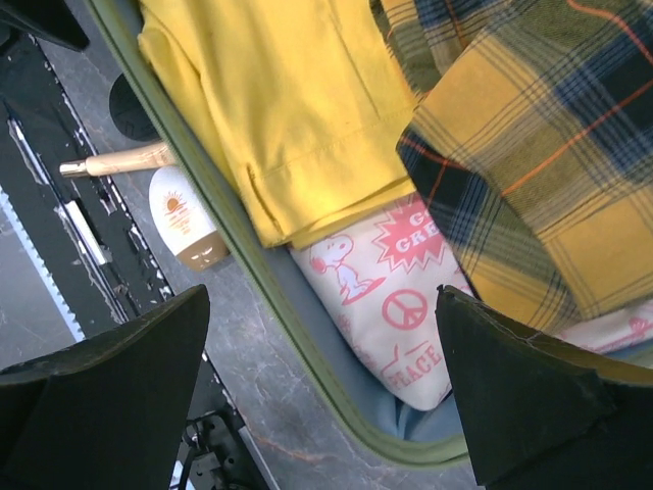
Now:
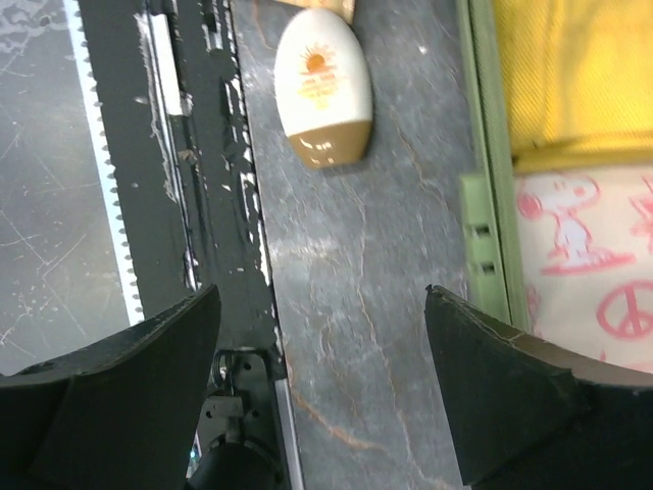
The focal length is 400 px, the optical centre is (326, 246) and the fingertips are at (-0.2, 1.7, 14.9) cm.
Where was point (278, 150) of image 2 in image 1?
[177, 264]
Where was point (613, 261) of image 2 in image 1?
[375, 284]
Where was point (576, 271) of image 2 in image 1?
[358, 297]
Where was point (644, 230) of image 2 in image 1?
[385, 258]
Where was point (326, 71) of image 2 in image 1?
[181, 207]
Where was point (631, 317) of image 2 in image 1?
[408, 314]
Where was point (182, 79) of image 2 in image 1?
[99, 238]
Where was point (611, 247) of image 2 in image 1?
[370, 276]
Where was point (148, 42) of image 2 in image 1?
[68, 222]
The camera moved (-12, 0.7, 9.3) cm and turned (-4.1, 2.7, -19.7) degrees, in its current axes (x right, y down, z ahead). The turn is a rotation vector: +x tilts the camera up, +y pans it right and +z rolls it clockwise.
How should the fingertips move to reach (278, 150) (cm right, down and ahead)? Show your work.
Same point in image 1: (177, 264)
Lens distortion: small
With the camera's turn undone = (177, 264) rotated by (4.1, -2.7, 19.7) degrees = (163, 180)
Shift in x = 163 - 278 = -115 px
Pixels from centre = 163 - 326 = -163 px
Depth = (focal length * move right - pixels from centre * move ahead) / shift = (400 * (-12) - (-163) * 9.3) / (-115) = (-4800 - (-1515.9)) / (-115) = -3284.1 / (-115) = 28.6 cm
Right of the camera = (x - centre x) * depth / focal length = (278 - 326) * 28.6 / 400 = -3.4 cm
Down from the camera = (y - centre y) * depth / focal length = (150 - 246) * 28.6 / 400 = -6.9 cm
Offset = (right, down, depth) - fingertips = (-3.4, -6.9, 28.6) - (-0.2, 1.7, 14.9) = (-3.2, -8.6, 13.7) cm
Would closing now pinch that exact spot? no
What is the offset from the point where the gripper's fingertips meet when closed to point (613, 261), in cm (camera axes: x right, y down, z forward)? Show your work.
Same point in image 1: (375, 284)
Lens distortion: small
With the camera's turn undone = (375, 284) rotated by (4.1, -2.7, 19.7) degrees = (345, 267)
Shift in x = 345 - 613 = -268 px
Pixels from centre = 345 - 326 = 19 px
Depth = (focal length * move right - pixels from centre * move ahead) / shift = (400 * (-12) - 19 * 9.3) / (-268) = (-4800 - 176.7) / (-268) = -4976.7 / (-268) = 18.6 cm
Right of the camera ~ 13.6 cm
Down from the camera ~ 0.7 cm
Offset = (right, down, depth) - fingertips = (13.6, 0.7, 18.6) - (-0.2, 1.7, 14.9) = (13.8, -1.0, 3.7) cm
Would closing now pinch that exact spot? no
